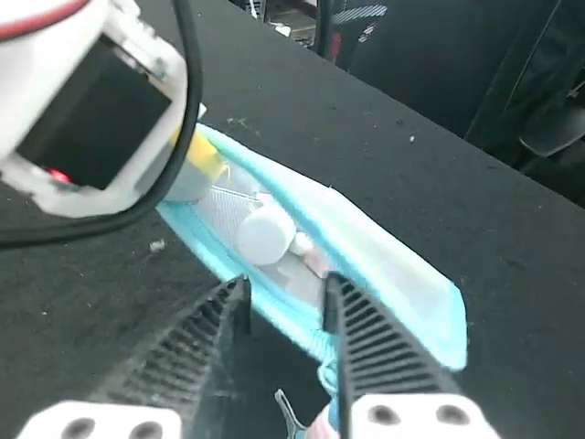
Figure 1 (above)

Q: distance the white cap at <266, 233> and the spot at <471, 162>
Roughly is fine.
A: 31 centimeters
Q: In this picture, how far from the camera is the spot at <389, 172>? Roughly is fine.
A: 37 centimeters
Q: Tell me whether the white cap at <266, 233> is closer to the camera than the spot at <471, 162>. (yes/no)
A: yes
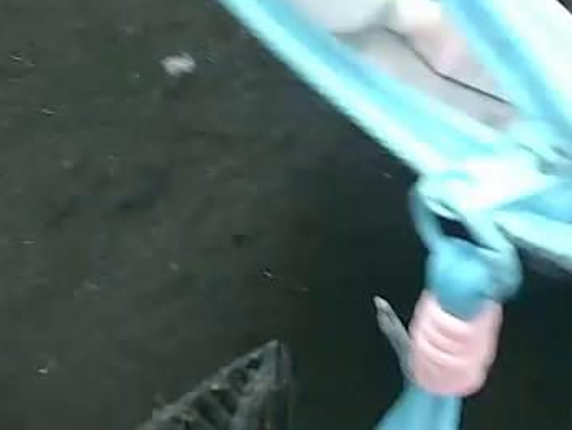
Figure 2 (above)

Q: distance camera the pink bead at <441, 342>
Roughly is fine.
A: 15 centimeters
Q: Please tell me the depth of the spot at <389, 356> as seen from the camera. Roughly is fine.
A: 23 centimeters
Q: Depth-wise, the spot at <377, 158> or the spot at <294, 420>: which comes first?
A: the spot at <294, 420>
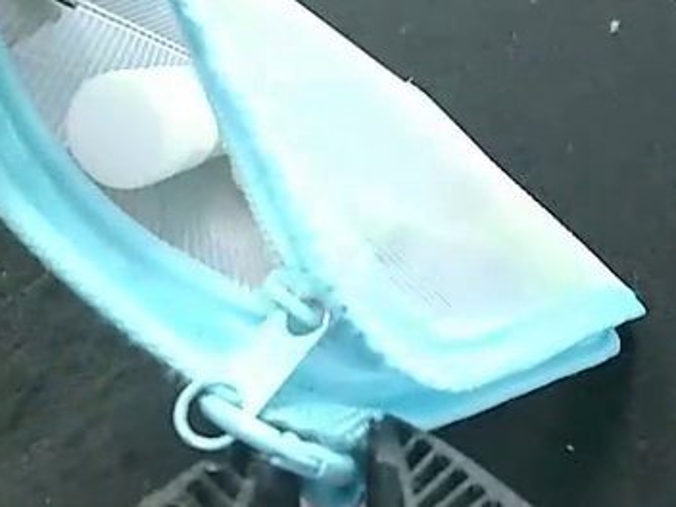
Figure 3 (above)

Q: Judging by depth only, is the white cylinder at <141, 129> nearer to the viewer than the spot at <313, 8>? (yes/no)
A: yes
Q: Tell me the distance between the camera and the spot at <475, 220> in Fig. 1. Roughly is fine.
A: 35 centimeters
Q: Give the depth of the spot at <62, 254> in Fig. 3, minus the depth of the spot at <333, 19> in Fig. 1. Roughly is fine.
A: -63 centimeters
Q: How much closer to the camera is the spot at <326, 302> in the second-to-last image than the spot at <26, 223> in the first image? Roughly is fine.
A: 4 centimeters
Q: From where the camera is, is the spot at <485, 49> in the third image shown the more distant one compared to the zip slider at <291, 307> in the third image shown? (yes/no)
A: yes
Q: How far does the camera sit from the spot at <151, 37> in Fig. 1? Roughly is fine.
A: 9 centimeters
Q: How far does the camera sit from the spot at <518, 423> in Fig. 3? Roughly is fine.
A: 25 centimeters
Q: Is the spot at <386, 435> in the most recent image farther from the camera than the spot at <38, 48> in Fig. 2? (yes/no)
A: no
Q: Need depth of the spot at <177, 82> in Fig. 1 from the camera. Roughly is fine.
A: 10 centimeters
